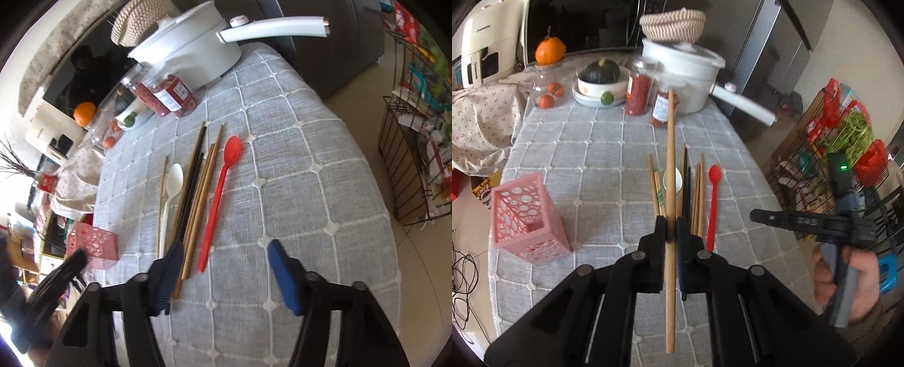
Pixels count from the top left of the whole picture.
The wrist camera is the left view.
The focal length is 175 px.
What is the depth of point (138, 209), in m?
0.301
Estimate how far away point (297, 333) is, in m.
0.127
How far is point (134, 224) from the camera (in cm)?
29.2
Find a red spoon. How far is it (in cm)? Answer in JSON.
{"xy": [219, 194], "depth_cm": 22.0}
